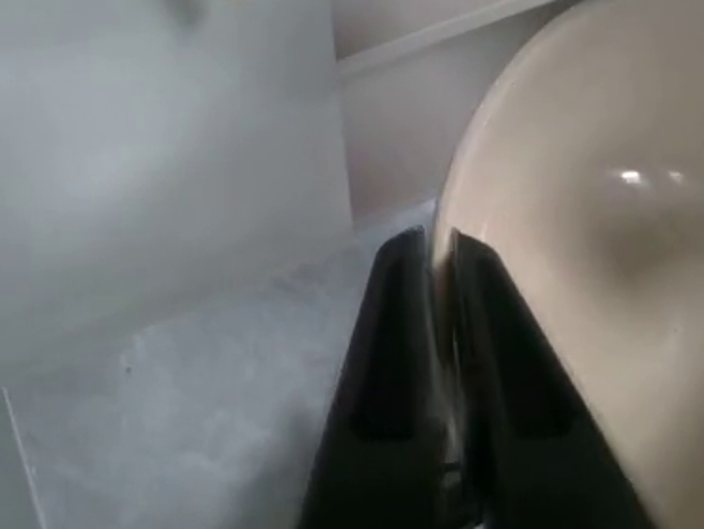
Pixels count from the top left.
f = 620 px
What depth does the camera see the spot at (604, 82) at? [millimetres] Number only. 158
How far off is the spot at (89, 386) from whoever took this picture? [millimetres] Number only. 717
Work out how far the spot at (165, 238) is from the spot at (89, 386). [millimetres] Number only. 362
